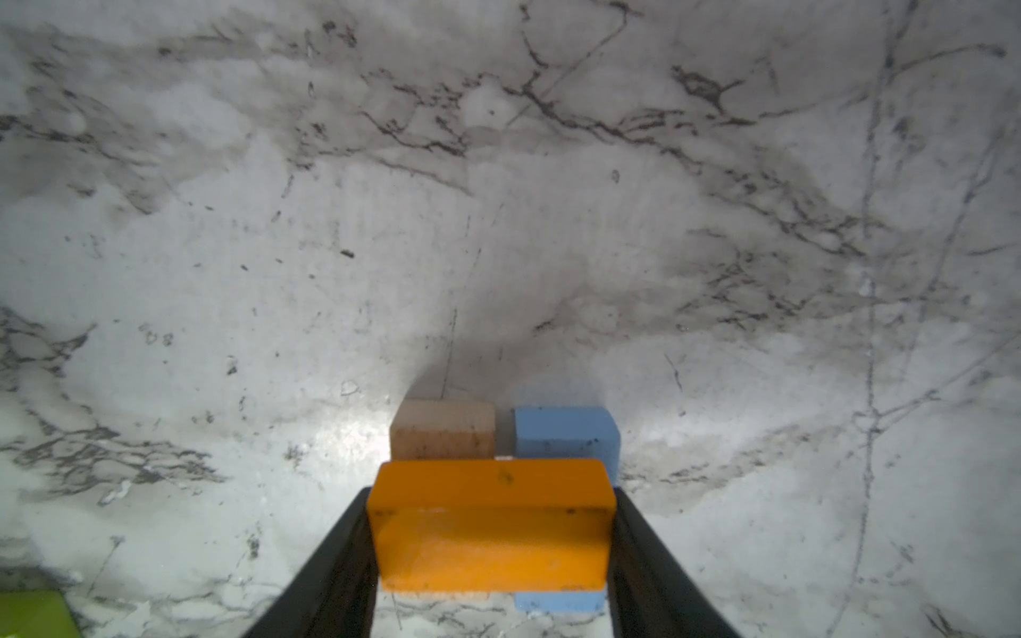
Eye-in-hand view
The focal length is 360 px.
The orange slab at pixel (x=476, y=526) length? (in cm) 5.6
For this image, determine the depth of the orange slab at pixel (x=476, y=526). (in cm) 8.3
